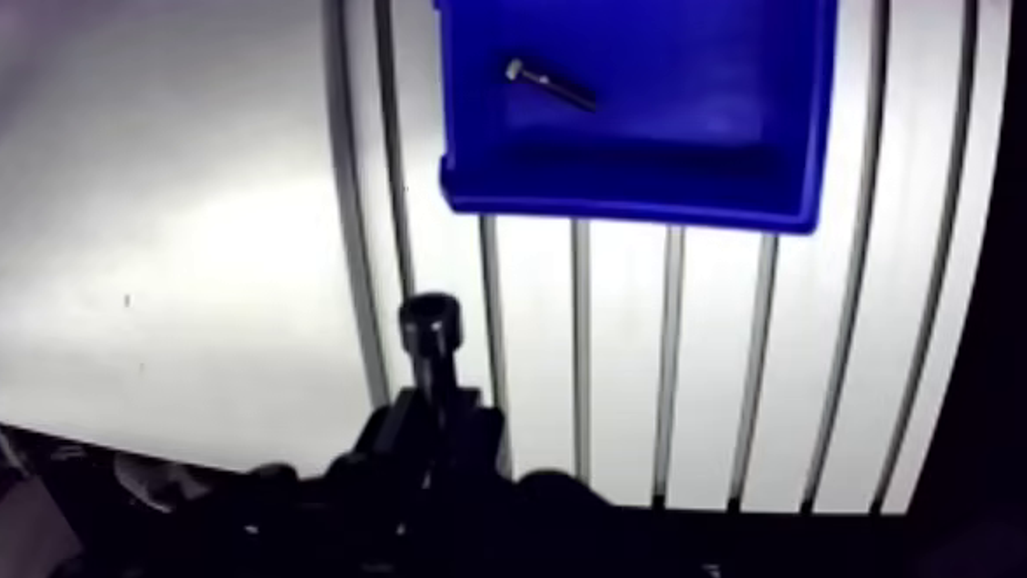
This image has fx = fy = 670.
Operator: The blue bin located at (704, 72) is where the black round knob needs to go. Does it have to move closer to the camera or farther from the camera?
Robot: Farther.
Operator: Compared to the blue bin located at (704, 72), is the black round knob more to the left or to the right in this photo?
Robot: Left.
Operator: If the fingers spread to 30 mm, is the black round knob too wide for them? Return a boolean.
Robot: False
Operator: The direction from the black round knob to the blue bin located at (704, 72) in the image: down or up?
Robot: Up.
